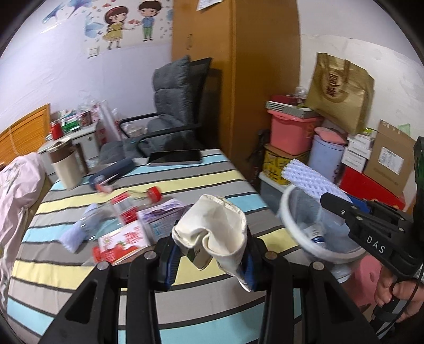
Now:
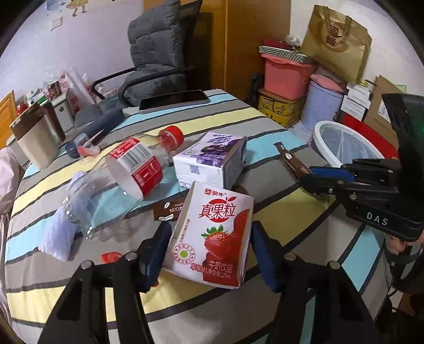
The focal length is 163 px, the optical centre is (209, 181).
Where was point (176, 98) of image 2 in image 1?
[177, 156]
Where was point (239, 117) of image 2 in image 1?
[218, 179]
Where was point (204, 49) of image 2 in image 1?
[215, 105]
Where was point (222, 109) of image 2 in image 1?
[208, 171]
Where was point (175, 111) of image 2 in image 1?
[171, 169]
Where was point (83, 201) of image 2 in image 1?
[93, 222]
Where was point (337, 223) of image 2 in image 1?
hidden
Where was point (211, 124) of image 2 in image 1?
[192, 185]
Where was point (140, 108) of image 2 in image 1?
[149, 161]
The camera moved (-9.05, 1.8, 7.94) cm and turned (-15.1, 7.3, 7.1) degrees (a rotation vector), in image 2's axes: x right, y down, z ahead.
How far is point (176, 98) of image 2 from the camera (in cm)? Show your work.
In image 1: (177, 156)
Lens distortion: too large to triangulate
Depth ≈ 33.7 cm
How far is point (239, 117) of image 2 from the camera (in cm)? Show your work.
In image 1: (218, 179)
Lens distortion: too large to triangulate
Depth ≈ 28.3 cm
